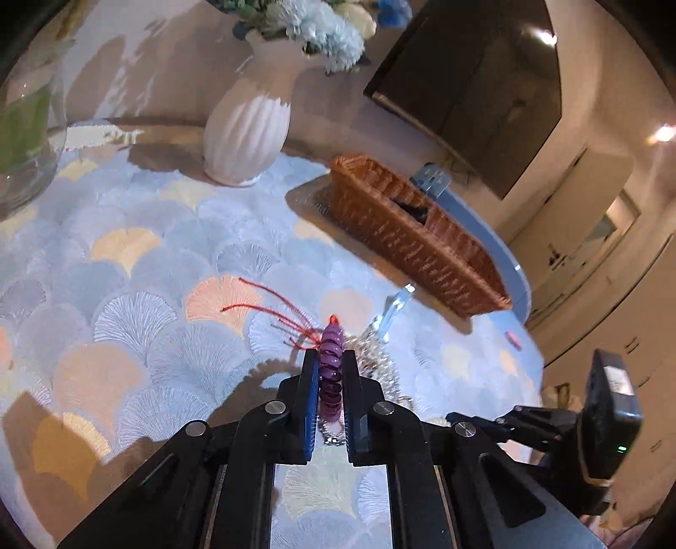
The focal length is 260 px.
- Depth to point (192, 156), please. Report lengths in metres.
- Approximately 0.263 metres.
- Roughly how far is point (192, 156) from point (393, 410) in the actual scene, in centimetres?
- Approximately 34.0 centimetres.
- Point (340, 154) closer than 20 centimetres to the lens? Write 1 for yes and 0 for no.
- 0
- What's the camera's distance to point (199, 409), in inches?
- Approximately 4.7 inches.
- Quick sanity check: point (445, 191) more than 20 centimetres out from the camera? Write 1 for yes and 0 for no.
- 1
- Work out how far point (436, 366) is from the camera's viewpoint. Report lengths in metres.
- Approximately 0.235 metres.
